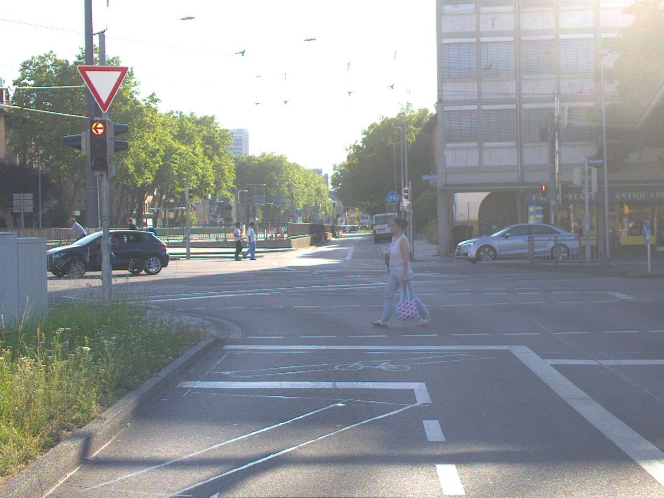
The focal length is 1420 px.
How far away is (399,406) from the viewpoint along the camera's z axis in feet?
39.5

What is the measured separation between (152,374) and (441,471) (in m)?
4.40

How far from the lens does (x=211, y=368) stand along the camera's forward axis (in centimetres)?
1488

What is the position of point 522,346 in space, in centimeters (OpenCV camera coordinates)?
(237, 121, 1771)

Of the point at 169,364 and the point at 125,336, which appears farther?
the point at 125,336

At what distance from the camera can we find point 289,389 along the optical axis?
13.2 metres

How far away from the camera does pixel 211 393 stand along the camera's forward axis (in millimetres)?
12822

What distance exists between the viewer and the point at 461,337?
19118 millimetres

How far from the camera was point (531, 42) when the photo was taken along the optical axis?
65263 millimetres

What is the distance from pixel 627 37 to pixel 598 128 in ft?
14.0

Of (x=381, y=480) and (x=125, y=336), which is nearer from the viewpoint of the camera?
(x=381, y=480)

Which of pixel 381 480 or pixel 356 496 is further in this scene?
pixel 381 480

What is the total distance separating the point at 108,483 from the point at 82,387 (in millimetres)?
2643

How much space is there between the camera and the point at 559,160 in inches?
2569

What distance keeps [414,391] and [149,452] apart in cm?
409

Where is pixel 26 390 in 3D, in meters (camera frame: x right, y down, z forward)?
(-2.06, 0.95, 9.59)

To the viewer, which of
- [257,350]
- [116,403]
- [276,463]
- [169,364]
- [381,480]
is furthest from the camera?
[257,350]

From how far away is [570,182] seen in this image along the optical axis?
2357 inches

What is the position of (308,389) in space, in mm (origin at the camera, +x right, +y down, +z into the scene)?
(-215, 1291, 13156)

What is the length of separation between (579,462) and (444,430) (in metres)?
1.65

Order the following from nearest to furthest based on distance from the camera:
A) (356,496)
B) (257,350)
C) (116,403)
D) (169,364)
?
(356,496) → (116,403) → (169,364) → (257,350)

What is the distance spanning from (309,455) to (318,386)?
3.83 metres

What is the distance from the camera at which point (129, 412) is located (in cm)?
1062
